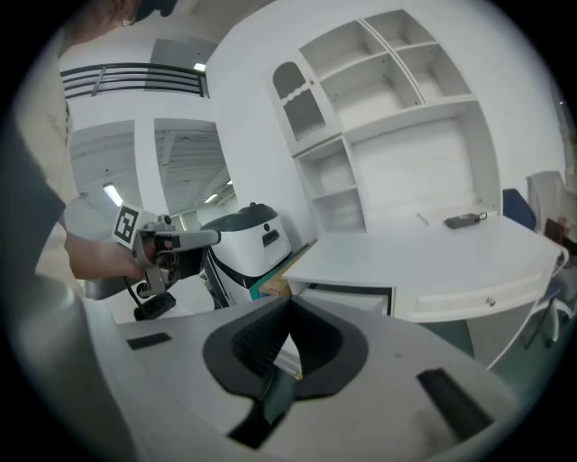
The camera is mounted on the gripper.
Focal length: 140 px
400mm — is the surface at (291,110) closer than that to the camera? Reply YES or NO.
NO
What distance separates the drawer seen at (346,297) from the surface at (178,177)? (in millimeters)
4110mm
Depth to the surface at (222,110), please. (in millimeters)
1271mm
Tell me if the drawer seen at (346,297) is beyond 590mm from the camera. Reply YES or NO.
NO
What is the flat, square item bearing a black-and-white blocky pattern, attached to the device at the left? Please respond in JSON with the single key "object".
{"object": "fiducial marker"}
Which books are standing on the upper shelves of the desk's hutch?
There are no books on the upper shelves; they are empty.
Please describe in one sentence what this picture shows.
A wide-angle view from a gripper-mounted camera shows an indoor space with furniture along a pale wall, a rounded machine behind it, and a person at the left holding a handheld device.
